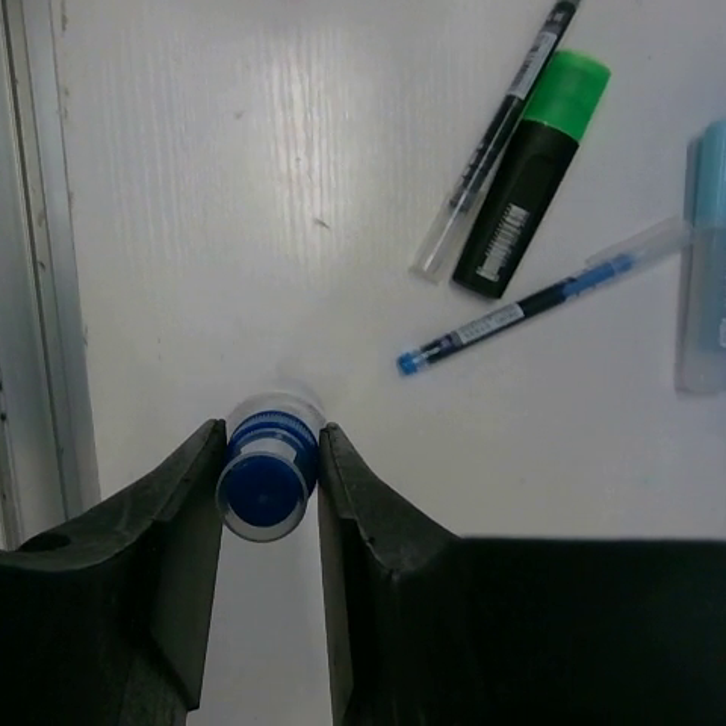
In reality, the green highlighter seen at (564, 99) is 26 millimeters wide.
From one end to the other, the green highlighter seen at (564, 99) is roughly 106 millimeters.
From the blue pen seen at (666, 238) to the green highlighter seen at (564, 99) it is 81 millimeters.
Along the camera's viewing axis, the green highlighter seen at (564, 99) is 244 millimeters out.
